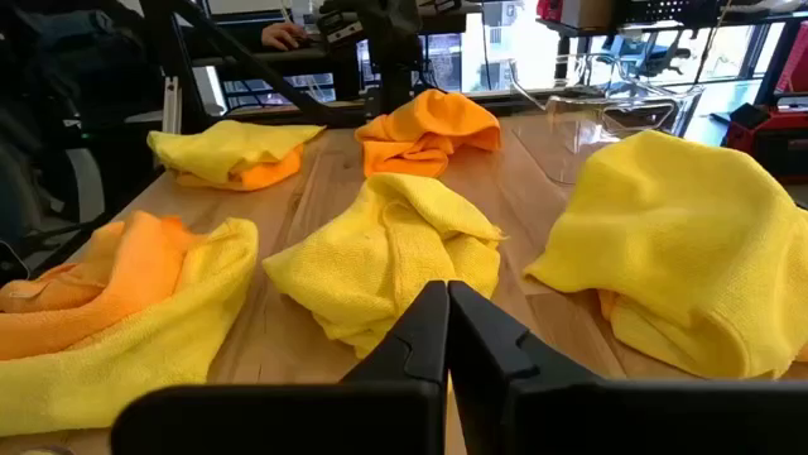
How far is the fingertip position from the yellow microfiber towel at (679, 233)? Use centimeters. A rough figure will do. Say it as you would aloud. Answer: Twenty-five centimetres
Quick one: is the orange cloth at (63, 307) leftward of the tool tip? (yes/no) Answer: Yes
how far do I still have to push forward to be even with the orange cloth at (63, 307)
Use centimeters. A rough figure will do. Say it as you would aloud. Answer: Thirteen centimetres
